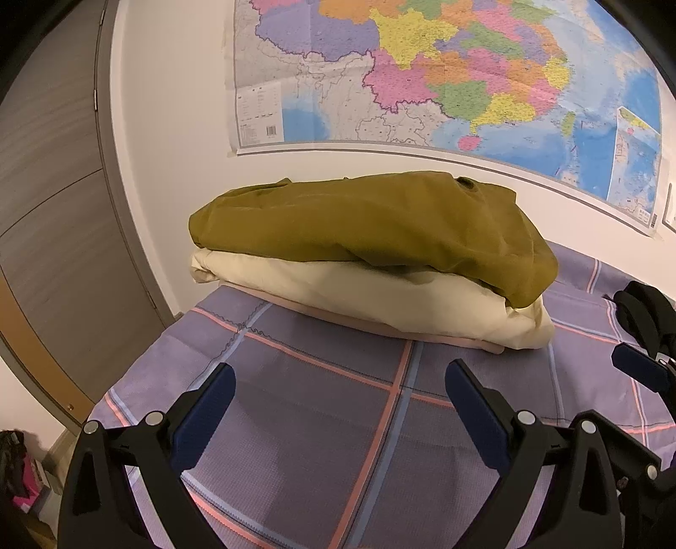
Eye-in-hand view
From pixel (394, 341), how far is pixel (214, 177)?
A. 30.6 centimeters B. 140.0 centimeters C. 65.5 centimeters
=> C
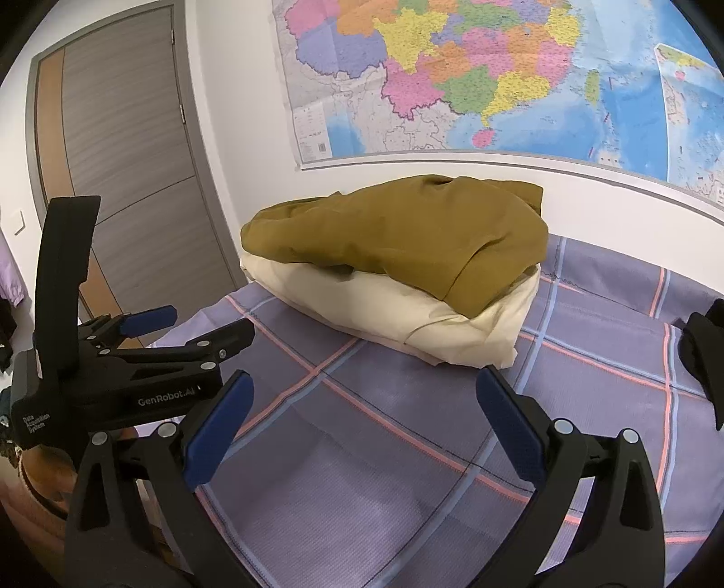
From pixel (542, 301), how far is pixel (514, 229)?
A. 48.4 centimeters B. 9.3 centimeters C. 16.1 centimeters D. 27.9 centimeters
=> B
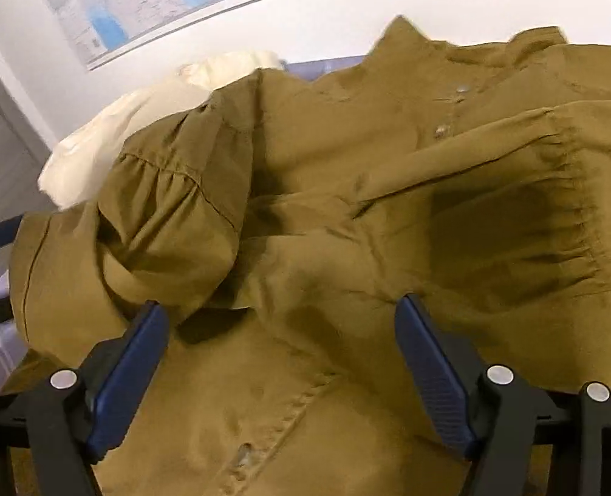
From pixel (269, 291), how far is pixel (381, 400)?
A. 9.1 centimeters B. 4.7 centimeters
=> A
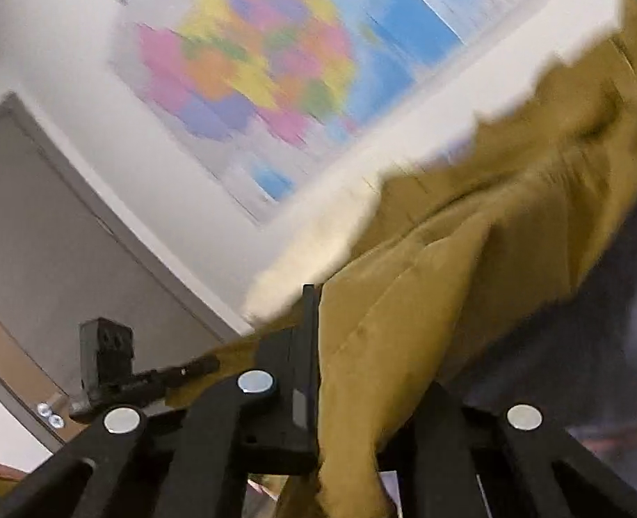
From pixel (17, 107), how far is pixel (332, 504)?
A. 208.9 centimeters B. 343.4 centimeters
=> A
